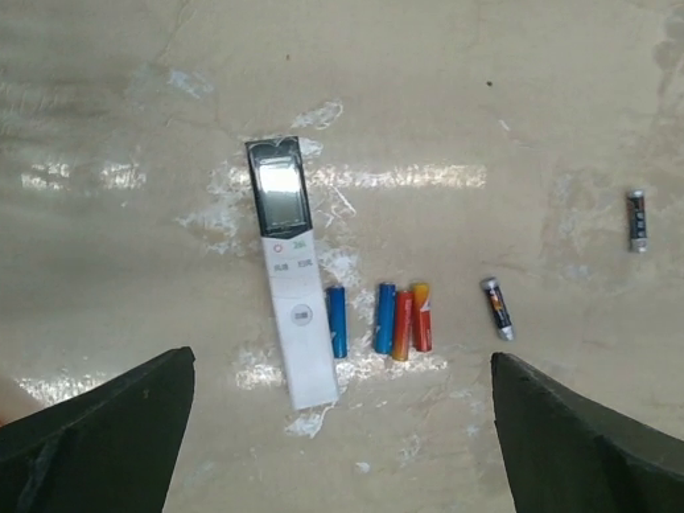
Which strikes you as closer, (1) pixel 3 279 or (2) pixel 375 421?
(1) pixel 3 279

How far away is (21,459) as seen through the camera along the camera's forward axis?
0.076 m

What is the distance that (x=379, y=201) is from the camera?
0.316 meters

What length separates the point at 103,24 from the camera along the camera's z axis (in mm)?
285

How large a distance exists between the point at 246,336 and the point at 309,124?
130mm

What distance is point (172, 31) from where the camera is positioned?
11.44 inches

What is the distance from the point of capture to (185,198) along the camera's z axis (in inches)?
11.69

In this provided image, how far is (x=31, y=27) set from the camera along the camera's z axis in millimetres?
279

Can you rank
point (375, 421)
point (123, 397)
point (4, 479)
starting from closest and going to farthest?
point (4, 479)
point (123, 397)
point (375, 421)

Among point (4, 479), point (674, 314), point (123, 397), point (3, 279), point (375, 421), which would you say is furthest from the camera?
point (674, 314)

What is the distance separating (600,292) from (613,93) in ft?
0.442

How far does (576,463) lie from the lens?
0.084 m

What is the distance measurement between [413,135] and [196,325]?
173mm

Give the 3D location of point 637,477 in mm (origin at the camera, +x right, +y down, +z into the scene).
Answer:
(40, 30, 66)

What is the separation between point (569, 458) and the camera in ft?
0.287

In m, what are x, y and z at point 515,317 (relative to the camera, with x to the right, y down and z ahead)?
(0.116, 0.041, 0.337)

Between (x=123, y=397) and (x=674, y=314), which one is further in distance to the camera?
(x=674, y=314)

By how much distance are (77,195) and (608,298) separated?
341mm

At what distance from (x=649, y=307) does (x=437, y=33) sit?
239mm

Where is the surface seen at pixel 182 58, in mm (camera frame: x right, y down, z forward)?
(-88, -109, 292)

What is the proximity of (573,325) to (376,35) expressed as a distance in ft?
0.751

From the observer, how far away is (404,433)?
328 mm
